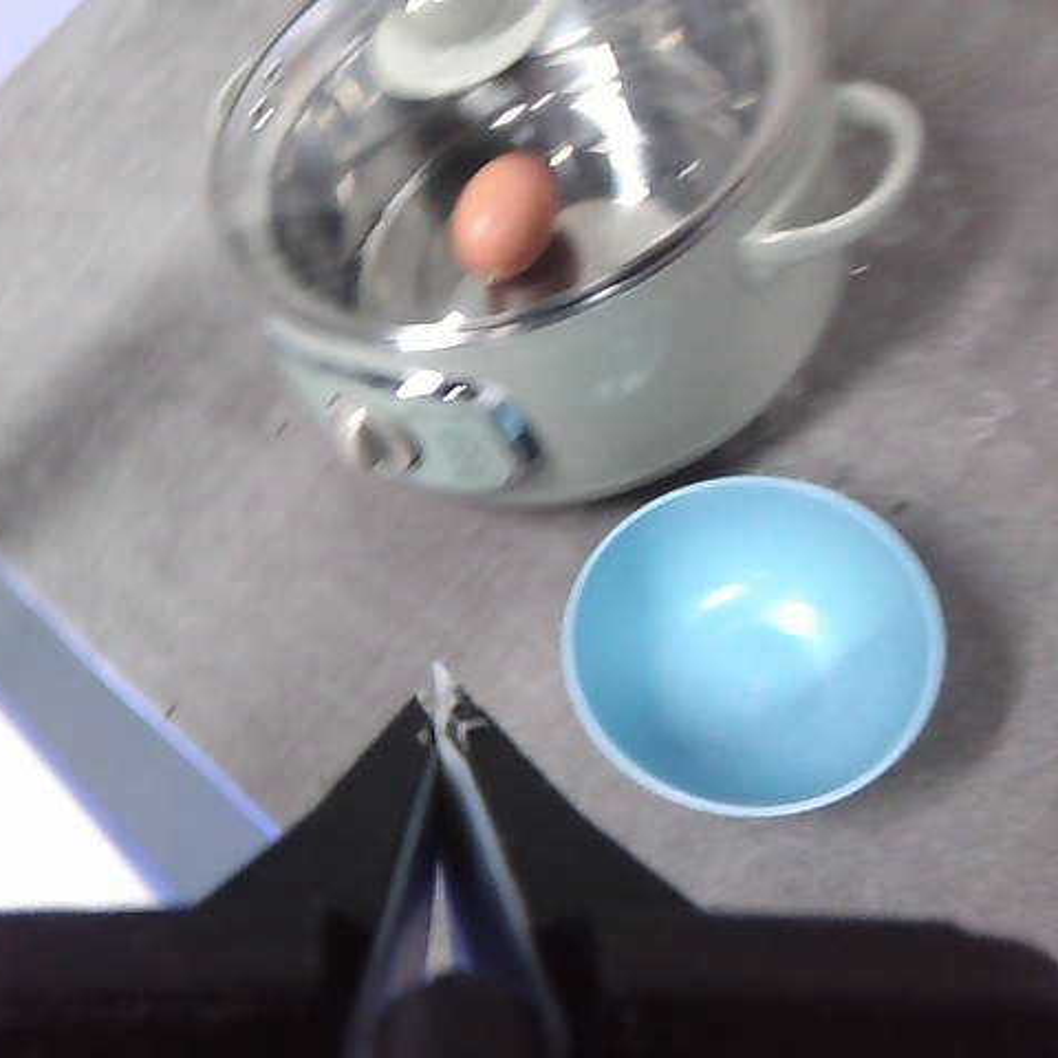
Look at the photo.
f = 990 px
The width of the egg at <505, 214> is 5 cm.
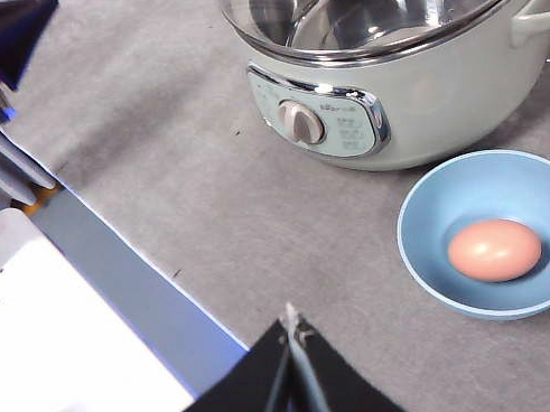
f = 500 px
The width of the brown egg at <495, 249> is 4 cm.
